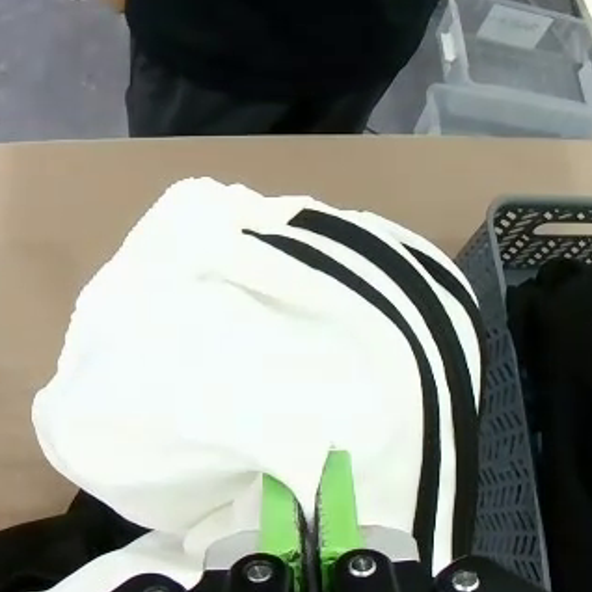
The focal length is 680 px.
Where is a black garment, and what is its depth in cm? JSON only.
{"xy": [166, 105], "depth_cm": 77.9}
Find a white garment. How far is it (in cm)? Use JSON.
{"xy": [220, 362], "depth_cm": 15.1}
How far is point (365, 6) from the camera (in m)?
0.625
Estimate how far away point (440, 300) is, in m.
0.185
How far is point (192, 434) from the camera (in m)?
0.138
